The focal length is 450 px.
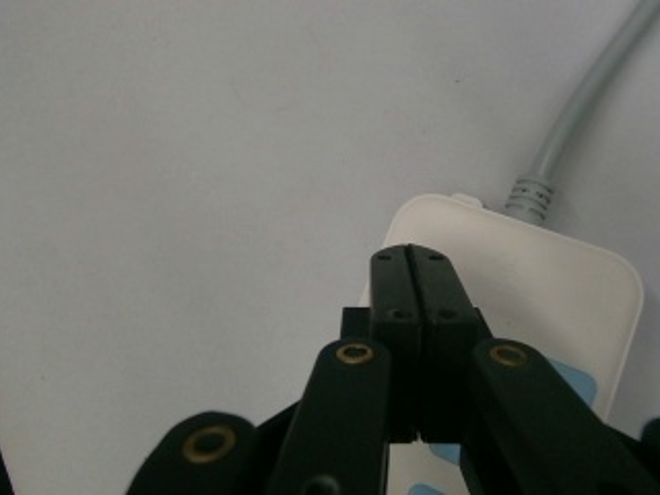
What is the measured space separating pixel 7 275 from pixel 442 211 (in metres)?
0.182

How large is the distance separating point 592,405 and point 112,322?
0.166 m

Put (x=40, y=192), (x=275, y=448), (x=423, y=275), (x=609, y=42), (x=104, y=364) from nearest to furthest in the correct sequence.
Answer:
(x=275, y=448), (x=423, y=275), (x=609, y=42), (x=104, y=364), (x=40, y=192)

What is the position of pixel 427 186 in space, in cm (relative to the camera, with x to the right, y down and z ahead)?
(3.5, -2.1, 15.5)

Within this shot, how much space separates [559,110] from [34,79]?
0.225 metres

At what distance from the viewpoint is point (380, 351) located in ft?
0.224

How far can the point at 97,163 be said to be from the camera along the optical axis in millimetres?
195

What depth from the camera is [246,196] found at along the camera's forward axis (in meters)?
0.173

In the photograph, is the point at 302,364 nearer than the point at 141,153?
Yes

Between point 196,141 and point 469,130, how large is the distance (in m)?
0.106

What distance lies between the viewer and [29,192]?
20.1 cm

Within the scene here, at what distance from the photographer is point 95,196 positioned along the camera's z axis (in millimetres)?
192

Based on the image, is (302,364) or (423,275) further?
(302,364)

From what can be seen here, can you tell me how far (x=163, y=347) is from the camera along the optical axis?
0.171m

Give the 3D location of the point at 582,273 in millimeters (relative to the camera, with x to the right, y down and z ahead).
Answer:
(66, 7, 112)

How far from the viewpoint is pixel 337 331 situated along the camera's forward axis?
154 millimetres

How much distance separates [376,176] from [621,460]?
0.413ft

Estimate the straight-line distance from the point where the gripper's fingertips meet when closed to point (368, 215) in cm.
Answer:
5.1

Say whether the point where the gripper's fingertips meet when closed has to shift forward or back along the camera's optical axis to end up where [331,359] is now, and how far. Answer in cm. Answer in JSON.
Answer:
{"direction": "back", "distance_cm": 4.4}

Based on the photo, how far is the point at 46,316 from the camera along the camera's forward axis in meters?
0.187

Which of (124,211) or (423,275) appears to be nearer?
(423,275)

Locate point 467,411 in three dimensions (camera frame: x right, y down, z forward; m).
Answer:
(0.022, 0.026, 0.070)

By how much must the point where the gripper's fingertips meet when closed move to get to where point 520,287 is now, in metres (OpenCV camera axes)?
(0.034, 0.004, 0.004)

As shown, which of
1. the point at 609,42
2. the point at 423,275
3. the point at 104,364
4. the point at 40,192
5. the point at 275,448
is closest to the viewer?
the point at 275,448

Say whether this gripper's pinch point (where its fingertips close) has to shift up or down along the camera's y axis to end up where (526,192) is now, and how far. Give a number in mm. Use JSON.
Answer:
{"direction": "up", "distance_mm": 23}

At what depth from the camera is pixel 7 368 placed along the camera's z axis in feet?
0.616

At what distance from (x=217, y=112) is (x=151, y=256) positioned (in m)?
0.063
